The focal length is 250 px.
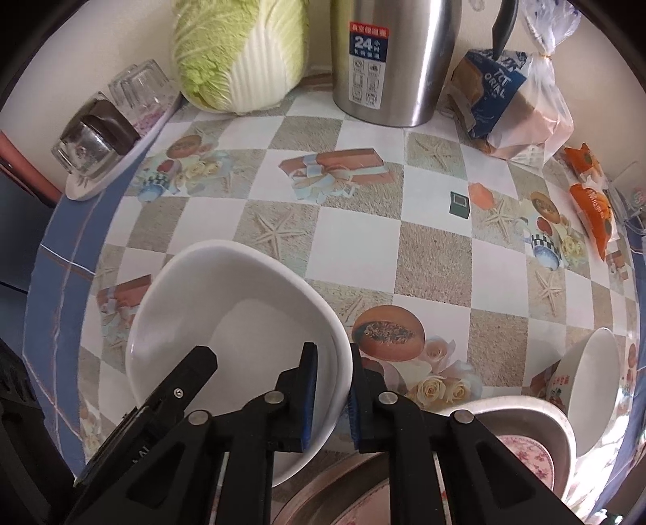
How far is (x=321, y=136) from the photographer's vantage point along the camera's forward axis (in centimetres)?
21.8

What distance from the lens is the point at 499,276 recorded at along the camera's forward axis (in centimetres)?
17.6

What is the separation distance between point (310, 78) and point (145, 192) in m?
0.26

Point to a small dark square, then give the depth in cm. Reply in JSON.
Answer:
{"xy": [459, 205], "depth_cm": 19.2}

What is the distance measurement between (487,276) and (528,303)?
0.174 feet

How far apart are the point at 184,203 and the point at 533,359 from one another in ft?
1.17

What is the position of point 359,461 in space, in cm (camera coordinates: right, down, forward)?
(1.5, 8.4, 9.5)

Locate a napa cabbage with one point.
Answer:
(238, 53)

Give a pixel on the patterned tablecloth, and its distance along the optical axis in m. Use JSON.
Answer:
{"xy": [436, 267], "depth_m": 0.180}

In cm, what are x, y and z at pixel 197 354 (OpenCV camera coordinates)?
(-7.2, 3.9, 12.1)

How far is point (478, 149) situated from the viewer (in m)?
0.21

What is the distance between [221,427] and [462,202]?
23.6 centimetres

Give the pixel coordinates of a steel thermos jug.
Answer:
[392,61]

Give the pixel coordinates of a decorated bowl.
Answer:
[594,384]

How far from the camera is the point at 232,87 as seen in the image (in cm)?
17.1

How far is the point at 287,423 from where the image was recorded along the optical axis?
2.66 inches

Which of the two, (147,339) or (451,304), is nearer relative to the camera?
(147,339)

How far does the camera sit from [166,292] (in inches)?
4.32

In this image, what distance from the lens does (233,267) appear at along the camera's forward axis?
0.12 meters

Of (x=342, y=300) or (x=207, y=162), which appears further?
(x=207, y=162)

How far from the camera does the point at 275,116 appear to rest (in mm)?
230
